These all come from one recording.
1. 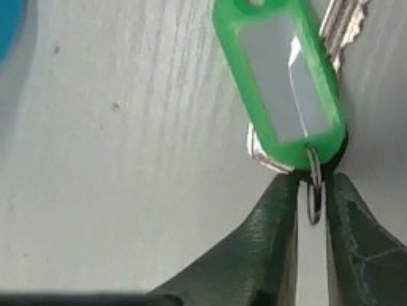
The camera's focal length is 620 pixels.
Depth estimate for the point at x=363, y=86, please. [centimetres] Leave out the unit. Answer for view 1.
14.1
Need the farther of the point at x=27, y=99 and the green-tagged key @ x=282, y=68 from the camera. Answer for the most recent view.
point at x=27, y=99
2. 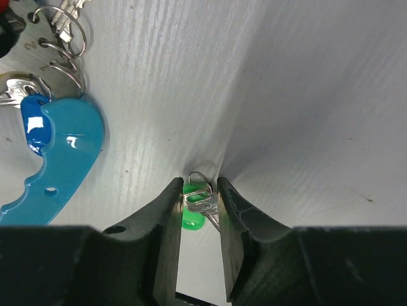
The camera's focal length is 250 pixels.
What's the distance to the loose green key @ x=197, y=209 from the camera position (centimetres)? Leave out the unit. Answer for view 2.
16.6
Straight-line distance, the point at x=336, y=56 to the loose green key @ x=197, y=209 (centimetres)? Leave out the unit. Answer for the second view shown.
11.7
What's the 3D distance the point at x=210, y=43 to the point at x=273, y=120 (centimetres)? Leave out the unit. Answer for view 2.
4.6
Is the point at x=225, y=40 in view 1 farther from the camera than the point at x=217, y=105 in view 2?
yes
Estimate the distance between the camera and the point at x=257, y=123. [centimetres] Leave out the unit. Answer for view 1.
15.0
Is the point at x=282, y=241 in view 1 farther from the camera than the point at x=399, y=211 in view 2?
no
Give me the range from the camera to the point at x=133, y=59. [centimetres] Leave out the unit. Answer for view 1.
15.9
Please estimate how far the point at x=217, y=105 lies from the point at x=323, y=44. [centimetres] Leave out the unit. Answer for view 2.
5.1
